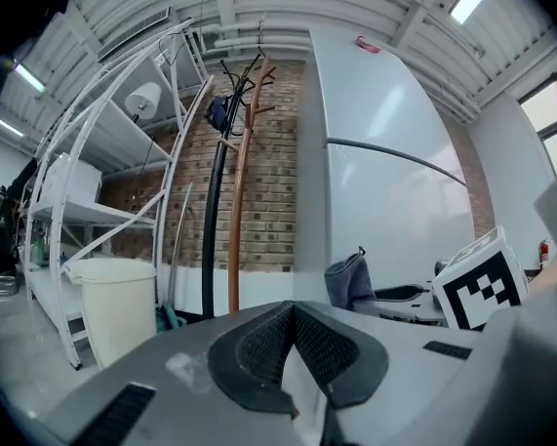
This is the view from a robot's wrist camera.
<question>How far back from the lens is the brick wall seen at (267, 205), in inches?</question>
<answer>34.1in</answer>
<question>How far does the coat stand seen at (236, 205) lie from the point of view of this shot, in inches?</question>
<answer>17.7in</answer>
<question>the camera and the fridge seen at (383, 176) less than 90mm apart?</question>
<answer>nope</answer>
